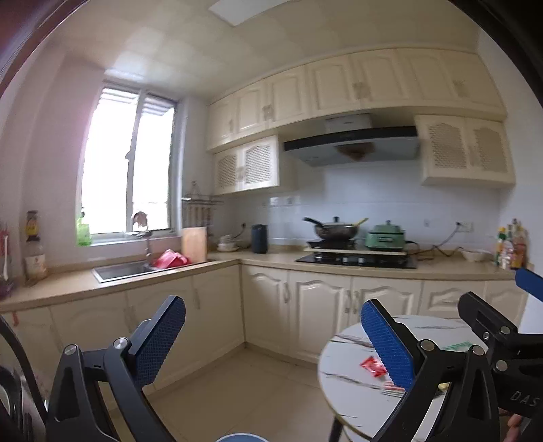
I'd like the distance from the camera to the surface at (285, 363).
approx. 146.9 cm
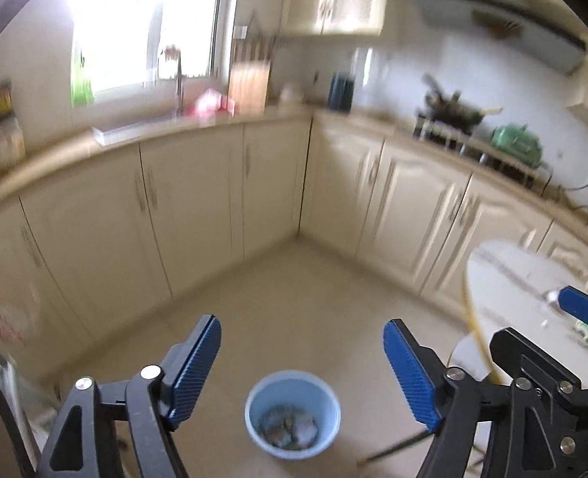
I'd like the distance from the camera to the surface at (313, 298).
approx. 139.1 cm
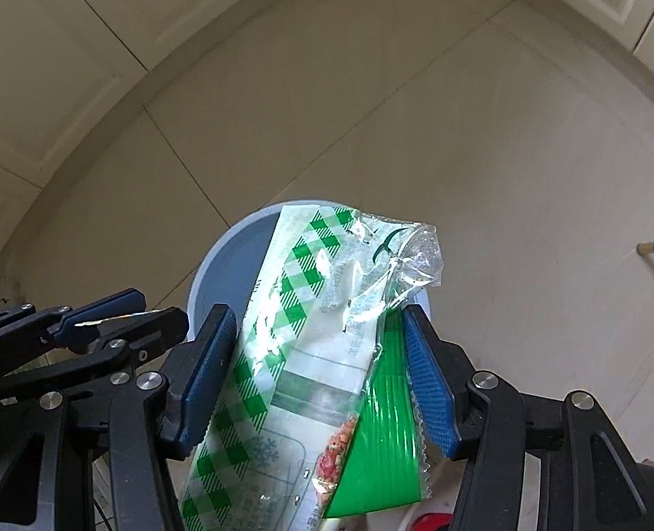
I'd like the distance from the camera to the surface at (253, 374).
approx. 10.3 cm
